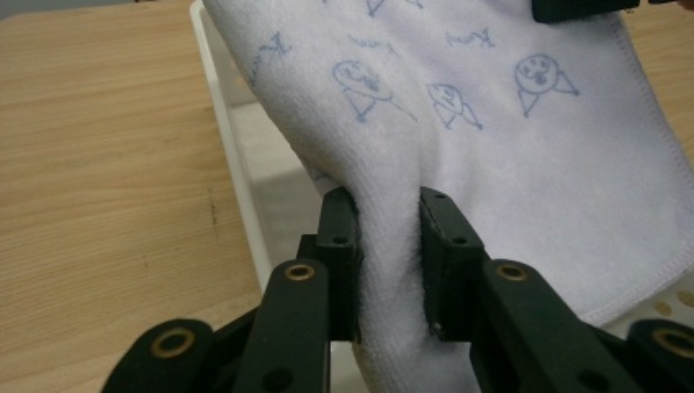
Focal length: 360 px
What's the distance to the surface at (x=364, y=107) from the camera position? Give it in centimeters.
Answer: Approx. 9.3 cm
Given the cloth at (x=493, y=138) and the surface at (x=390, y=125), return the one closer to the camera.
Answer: The surface at (x=390, y=125)
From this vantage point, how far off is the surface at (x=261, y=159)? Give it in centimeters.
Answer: Approx. 26.0 cm
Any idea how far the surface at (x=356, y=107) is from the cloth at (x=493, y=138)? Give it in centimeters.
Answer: Approx. 7.8 cm
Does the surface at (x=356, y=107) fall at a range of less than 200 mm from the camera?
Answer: Yes
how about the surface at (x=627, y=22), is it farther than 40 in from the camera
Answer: No
